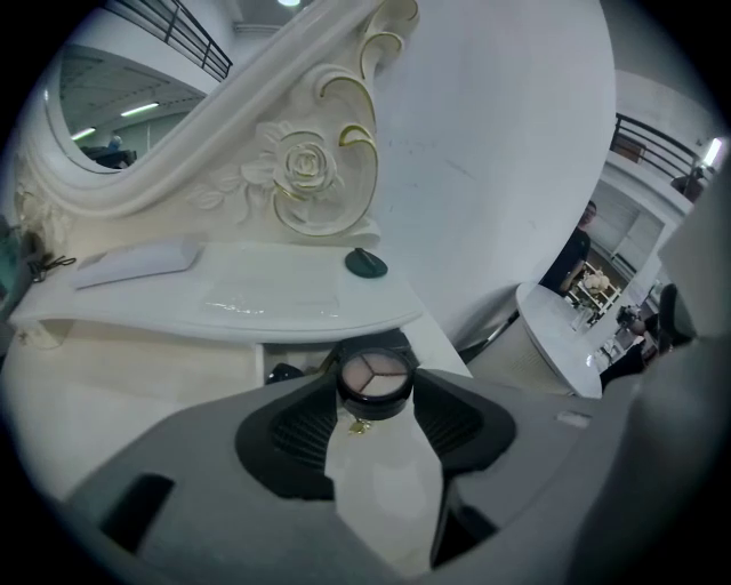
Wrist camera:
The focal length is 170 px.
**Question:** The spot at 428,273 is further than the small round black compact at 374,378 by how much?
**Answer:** 31.6 centimeters

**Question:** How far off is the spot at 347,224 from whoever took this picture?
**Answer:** 21.1 centimeters

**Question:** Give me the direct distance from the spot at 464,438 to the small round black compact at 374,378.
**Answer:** 5.3 centimeters

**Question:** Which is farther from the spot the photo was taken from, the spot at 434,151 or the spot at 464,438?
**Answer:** The spot at 434,151

